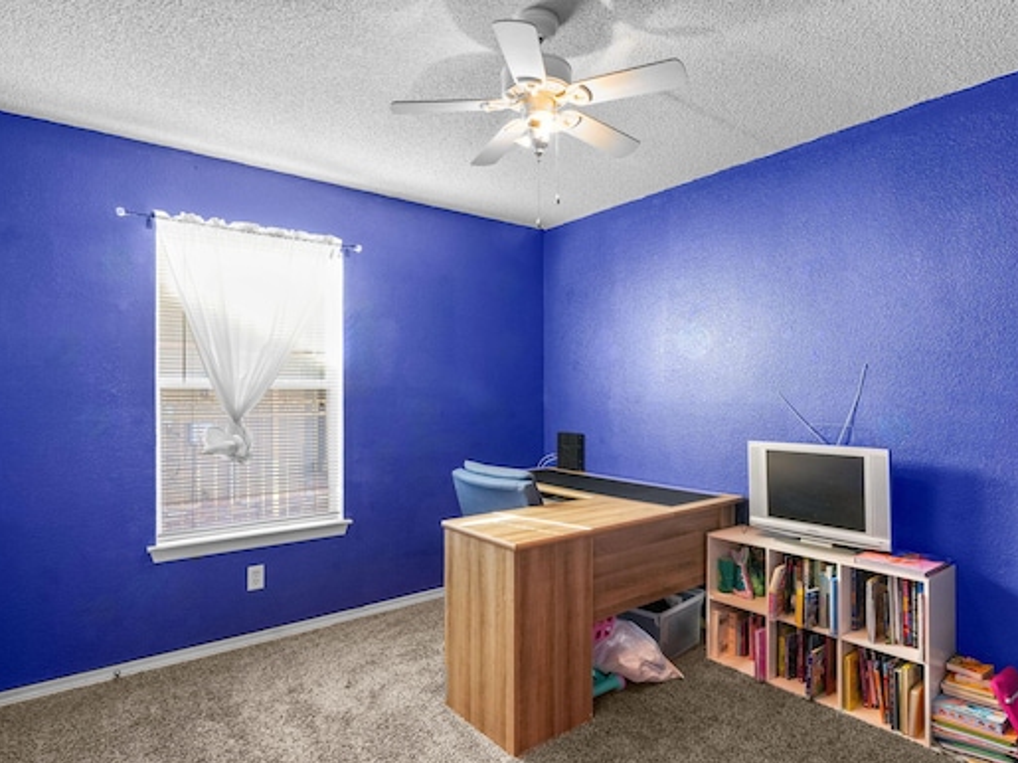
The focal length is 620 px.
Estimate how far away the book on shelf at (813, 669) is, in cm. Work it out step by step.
Endpoints: (816, 645), (814, 699)
True span ≈ 22.8 cm
Apparent span = √((816 - 814)² + (699 - 645)²) = 54 px
Distance = focal length × true span / apparent span = 620 × 22.8 / 54 = 261.8 cm
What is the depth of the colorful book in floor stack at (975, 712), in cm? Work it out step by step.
Endpoints: (933, 706), (1008, 726)
True span ≈ 28.0 cm
Apparent span = √((1008 - 933)² + (726 - 706)²) = 78 px
Distance = focal length × true span / apparent span = 620 × 28.0 / 78 = 222.6 cm
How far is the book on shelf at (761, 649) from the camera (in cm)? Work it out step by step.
Endpoints: (761, 617), (761, 682)
True span ≈ 29.4 cm
Apparent span = 682 - 617 = 65 px
Distance = focal length × true span / apparent span = 620 × 29.4 / 65 = 280.4 cm
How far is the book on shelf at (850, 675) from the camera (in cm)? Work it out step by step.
Endpoints: (852, 649), (851, 710)
True span ≈ 25.1 cm
Apparent span = √((852 - 851)² + (710 - 649)²) = 61 px
Distance = focal length × true span / apparent span = 620 × 25.1 / 61 = 255.1 cm
